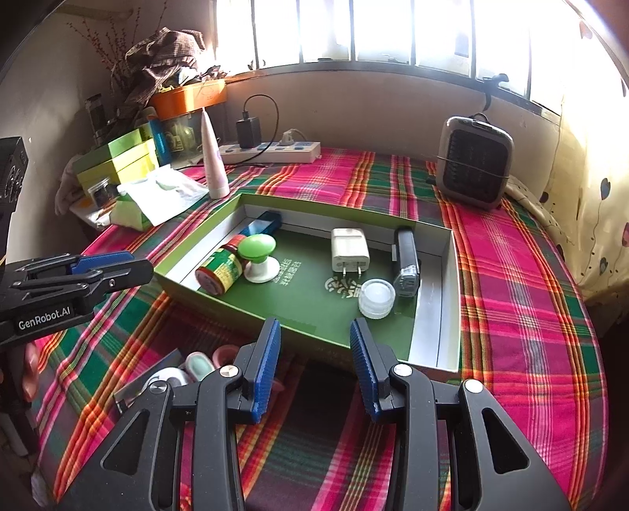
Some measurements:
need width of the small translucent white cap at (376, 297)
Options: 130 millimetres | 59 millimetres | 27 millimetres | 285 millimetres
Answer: 27 millimetres
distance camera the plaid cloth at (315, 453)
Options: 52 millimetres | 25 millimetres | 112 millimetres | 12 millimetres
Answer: 112 millimetres
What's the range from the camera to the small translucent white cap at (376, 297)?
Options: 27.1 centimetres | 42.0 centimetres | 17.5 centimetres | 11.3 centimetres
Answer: 17.5 centimetres
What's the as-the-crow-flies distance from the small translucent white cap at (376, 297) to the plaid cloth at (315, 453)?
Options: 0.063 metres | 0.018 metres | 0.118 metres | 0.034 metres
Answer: 0.118 metres
